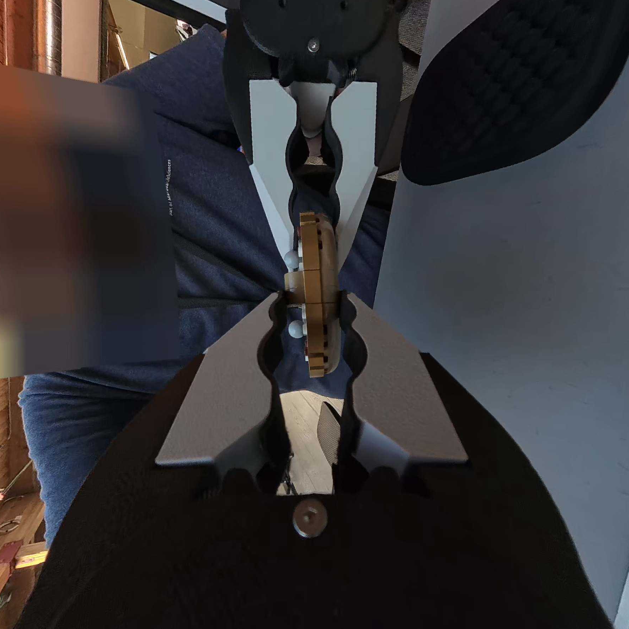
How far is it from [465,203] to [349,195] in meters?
0.158

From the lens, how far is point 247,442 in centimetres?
6.7

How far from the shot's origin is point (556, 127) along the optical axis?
0.613ft

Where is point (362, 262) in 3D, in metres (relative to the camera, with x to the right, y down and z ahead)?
(0.065, -0.070, 0.382)

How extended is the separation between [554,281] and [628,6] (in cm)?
15.2

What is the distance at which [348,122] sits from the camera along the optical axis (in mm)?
155

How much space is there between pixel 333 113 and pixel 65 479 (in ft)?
1.342

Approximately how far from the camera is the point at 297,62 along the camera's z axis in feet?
0.495

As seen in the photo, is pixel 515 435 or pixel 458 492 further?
pixel 515 435

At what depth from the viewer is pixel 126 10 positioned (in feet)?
13.464

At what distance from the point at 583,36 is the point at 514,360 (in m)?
0.203

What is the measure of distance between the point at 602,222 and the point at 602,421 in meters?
0.117

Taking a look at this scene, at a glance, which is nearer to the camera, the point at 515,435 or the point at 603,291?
the point at 603,291

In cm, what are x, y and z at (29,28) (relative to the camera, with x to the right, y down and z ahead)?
(-375.9, -377.5, 383.1)

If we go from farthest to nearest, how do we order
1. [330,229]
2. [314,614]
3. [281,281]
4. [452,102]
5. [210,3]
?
[210,3]
[281,281]
[452,102]
[330,229]
[314,614]

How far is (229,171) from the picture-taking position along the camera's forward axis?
0.356m

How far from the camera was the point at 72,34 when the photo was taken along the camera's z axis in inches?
149.12

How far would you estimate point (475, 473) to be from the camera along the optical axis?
2.36 inches

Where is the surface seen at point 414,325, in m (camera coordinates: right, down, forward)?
(0.107, 0.012, 0.306)

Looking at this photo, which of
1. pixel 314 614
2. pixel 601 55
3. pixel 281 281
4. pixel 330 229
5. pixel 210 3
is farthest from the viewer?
pixel 210 3

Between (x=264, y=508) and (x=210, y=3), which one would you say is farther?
(x=210, y=3)

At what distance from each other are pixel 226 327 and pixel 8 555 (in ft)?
21.001

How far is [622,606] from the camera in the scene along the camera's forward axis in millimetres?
147
